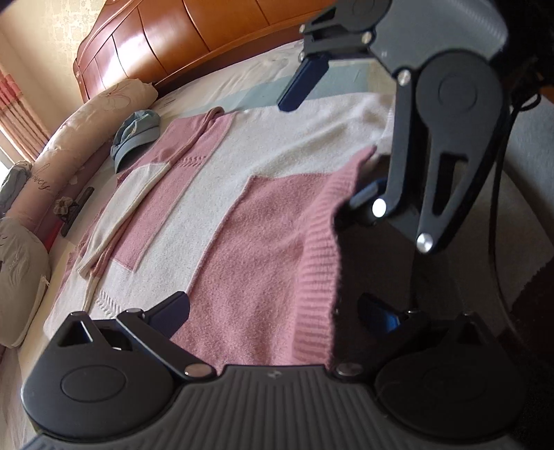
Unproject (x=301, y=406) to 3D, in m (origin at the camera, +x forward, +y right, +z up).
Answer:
(0.047, 0.006, -0.038)

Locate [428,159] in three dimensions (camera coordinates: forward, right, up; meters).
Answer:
(0.101, 0.071, 0.035)

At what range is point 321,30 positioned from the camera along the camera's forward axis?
0.134 meters

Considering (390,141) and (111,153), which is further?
(111,153)

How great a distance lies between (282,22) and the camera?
56.2 centimetres

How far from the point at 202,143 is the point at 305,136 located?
17.9 centimetres

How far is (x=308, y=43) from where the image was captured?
0.145 meters

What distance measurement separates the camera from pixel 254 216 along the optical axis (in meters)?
0.230

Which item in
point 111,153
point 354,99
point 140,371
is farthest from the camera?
point 111,153

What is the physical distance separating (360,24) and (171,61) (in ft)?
3.360

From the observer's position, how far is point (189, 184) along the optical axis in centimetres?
31.7

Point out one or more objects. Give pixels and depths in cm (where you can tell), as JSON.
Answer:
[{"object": "ribbed hem", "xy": [319, 277]}, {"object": "wooden headboard", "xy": [194, 37], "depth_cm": 69.8}, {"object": "sweater", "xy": [242, 193], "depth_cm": 25.4}]

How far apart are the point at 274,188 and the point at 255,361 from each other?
0.496 ft

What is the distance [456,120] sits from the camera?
7.4 centimetres

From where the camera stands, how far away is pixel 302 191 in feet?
0.728

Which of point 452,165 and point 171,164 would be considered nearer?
point 452,165

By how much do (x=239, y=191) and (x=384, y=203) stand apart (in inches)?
6.95

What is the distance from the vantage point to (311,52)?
0.142 m
